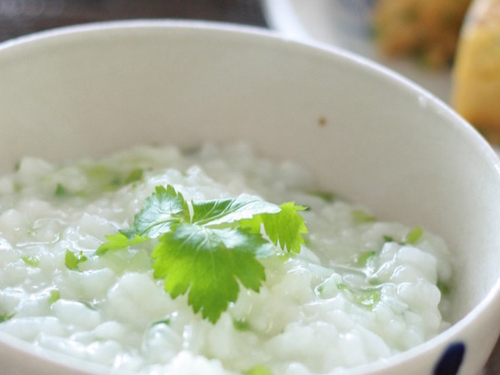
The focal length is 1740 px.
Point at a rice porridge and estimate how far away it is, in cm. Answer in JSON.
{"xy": [194, 268], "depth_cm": 30.8}
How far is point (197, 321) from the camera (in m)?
0.307
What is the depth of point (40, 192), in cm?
35.3
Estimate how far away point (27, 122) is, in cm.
36.4
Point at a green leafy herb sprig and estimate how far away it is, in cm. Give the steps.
Pixel: (209, 244)
Endpoints: (68, 255), (304, 235)
Size in the image = sqrt((304 - 68)**2 + (255 - 235)**2) = 237 px
True size ~ 4.3 cm
Distance = focal length * true size / size in the image = 1740 * 4.3 / 237 = 31.6 cm
